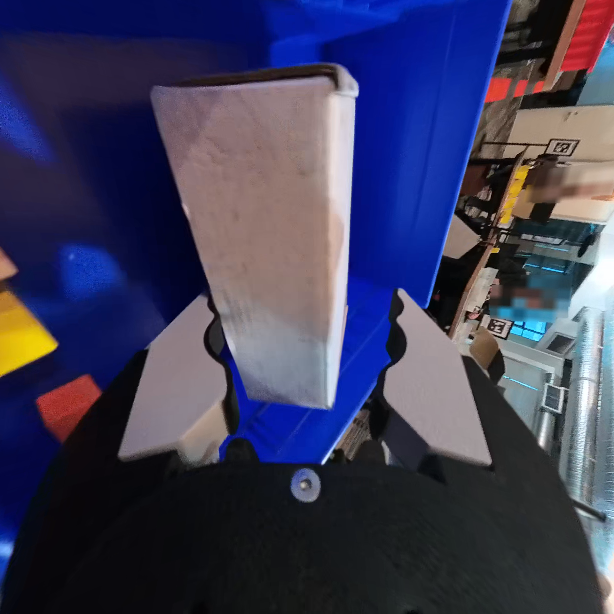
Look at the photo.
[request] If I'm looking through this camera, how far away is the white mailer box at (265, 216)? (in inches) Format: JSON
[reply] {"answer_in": 3.5}
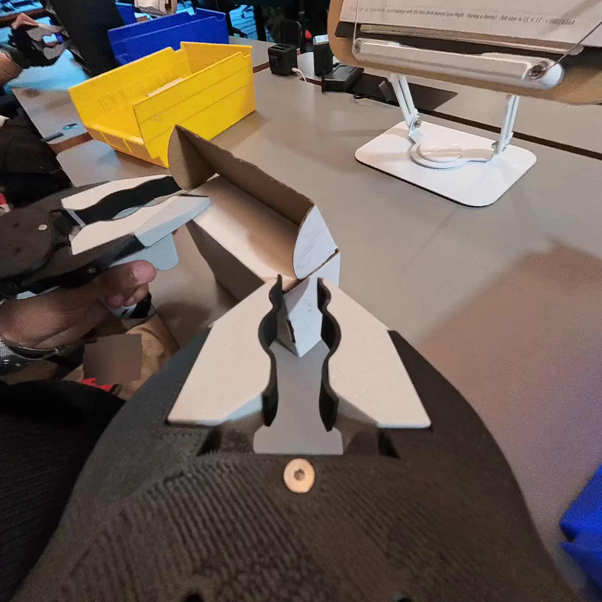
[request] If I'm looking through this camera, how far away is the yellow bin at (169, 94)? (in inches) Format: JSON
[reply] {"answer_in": 16.1}
